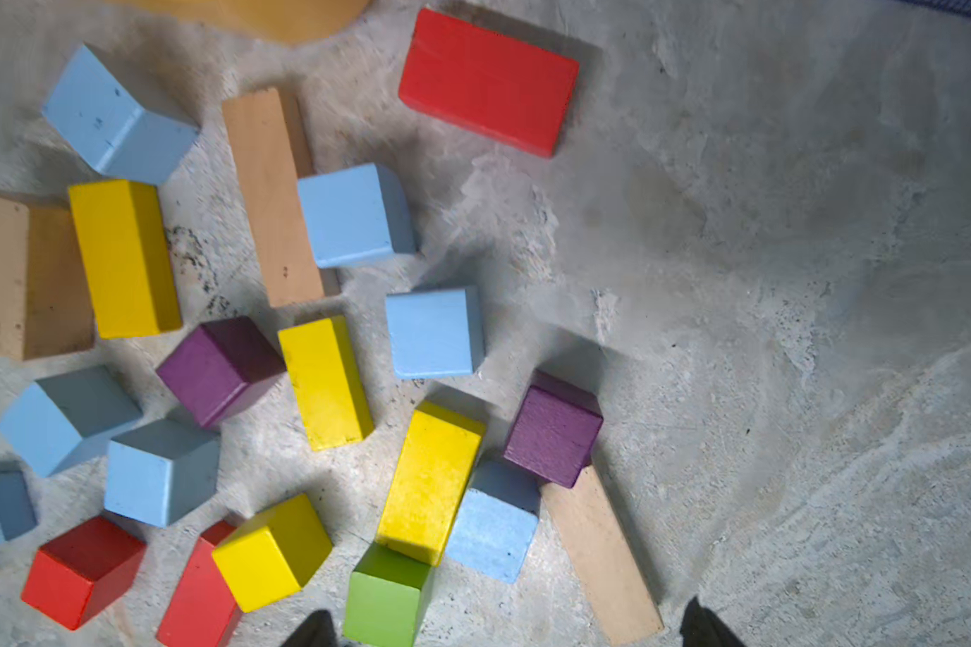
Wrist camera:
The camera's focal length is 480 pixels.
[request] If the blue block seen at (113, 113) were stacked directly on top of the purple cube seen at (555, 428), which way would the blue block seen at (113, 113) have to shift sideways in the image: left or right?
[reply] right
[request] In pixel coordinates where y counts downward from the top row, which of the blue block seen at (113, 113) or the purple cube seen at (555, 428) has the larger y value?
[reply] the purple cube
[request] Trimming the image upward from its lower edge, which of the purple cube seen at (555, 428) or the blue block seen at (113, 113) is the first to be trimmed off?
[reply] the purple cube
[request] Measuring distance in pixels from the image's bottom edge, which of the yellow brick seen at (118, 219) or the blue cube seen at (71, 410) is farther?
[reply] the yellow brick
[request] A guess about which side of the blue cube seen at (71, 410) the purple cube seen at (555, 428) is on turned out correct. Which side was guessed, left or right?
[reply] right
